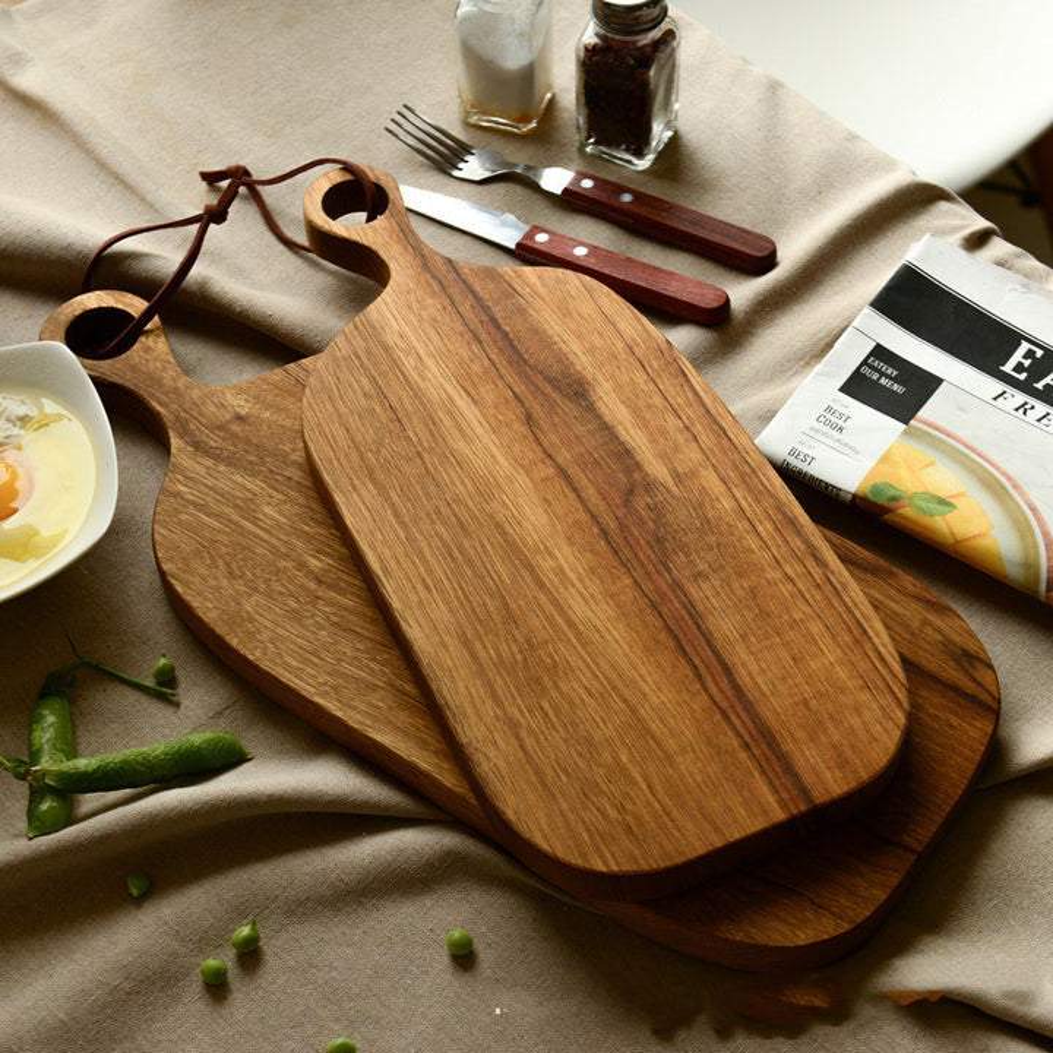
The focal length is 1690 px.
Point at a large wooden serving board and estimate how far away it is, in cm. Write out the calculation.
Pixel: (399, 731)
Endpoints: (41, 337), (919, 856)
Size in pixels = √((919 - 41)² + (856 - 337)²) = 1020 px
Physical size ≈ 38.1 cm
Depth = focal length × physical size / size in pixels = 1690 × 38.1 / 1020 = 63.1 cm
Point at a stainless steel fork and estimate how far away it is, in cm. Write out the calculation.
Pixel: (590, 195)
Endpoints: (385, 127), (774, 259)
Size in pixels = √((774 - 385)² + (259 - 127)²) = 411 px
Physical size ≈ 18.8 cm
Depth = focal length × physical size / size in pixels = 1690 × 18.8 / 411 = 77.3 cm
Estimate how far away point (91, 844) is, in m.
0.611
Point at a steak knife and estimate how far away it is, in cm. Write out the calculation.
Pixel: (578, 256)
Endpoints: (402, 192), (727, 312)
Size in pixels = √((727 - 402)² + (312 - 192)²) = 346 px
Physical size ≈ 15.3 cm
Depth = focal length × physical size / size in pixels = 1690 × 15.3 / 346 = 74.7 cm
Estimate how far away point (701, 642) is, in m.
0.606
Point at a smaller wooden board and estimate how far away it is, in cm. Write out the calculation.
Pixel: (590, 569)
Endpoints: (309, 189), (789, 838)
Size in pixels = √((789 - 309)² + (838 - 189)²) = 807 px
Physical size ≈ 29.7 cm
Depth = focal length × physical size / size in pixels = 1690 × 29.7 / 807 = 62.2 cm
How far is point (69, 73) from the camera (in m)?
0.853
